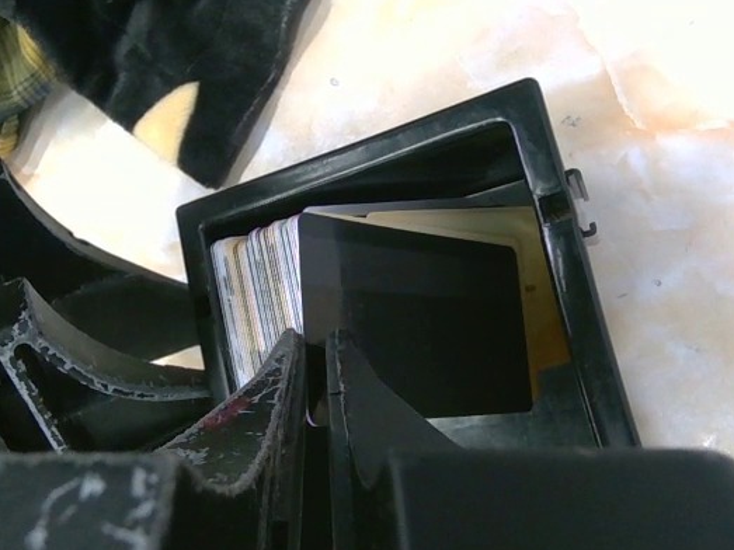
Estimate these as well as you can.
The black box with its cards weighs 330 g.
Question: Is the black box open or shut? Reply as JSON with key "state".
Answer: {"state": "open"}

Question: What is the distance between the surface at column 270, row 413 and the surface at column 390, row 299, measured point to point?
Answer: About 0.075 meters

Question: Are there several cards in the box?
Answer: Yes, a stack of them

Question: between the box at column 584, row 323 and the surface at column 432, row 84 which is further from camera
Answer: The surface at column 432, row 84

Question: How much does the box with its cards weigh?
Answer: 330 g

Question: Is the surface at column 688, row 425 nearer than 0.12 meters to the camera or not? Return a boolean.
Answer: False

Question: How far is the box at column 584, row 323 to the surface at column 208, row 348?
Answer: About 0.113 meters

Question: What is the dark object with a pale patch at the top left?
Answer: A piece of dark, fuzzy fabric

